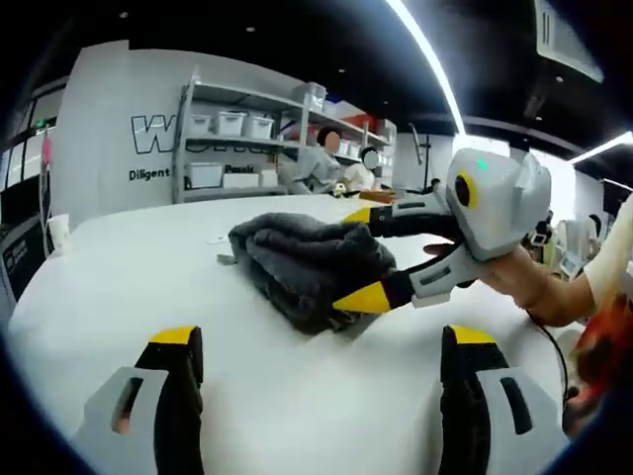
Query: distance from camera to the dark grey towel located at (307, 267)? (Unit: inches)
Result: 7.6 in
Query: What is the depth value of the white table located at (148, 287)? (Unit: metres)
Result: 0.198 m
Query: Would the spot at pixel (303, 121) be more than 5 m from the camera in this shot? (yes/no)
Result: no
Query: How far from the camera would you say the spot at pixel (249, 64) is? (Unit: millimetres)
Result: 2135 mm
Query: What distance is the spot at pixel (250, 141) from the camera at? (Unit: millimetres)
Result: 1982 mm
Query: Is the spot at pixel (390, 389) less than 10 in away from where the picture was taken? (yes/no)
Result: yes
